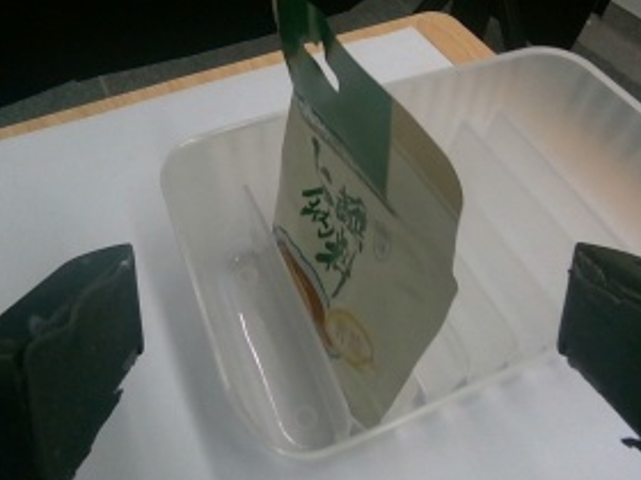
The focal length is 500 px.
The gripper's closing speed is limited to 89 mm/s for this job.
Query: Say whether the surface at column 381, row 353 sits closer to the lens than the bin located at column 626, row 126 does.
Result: Yes
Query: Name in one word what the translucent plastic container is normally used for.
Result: Storage
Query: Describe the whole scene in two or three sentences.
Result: A translucent plastic container with divided sections sits on a white surface with a wood-coloured edge. A flat green and beige package with dark green characters and a hang hole stands upright in it. Two dark gripper fingers reach in from the left and right sides, and the background is dark.
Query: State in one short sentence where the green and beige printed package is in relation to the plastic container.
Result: The green and beige package is standing inside the translucent plastic container.
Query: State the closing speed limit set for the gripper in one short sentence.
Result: The gripper's closing speed is limited to 89 mm/s.
